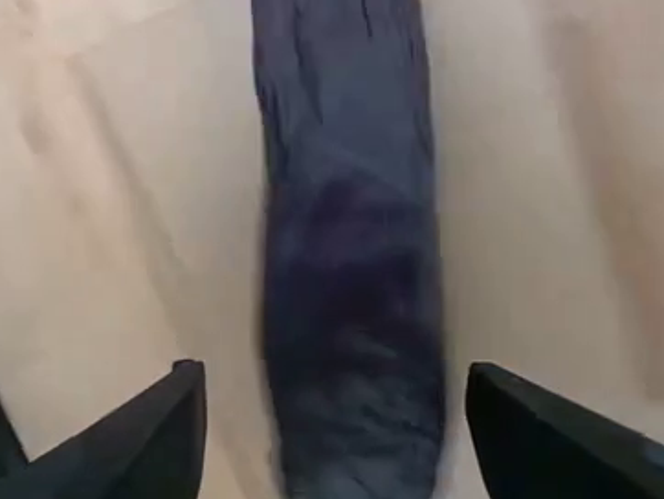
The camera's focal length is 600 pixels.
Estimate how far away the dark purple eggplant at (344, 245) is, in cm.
11.5
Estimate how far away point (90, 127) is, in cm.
13.4
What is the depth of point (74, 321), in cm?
14.9
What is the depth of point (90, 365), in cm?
15.1
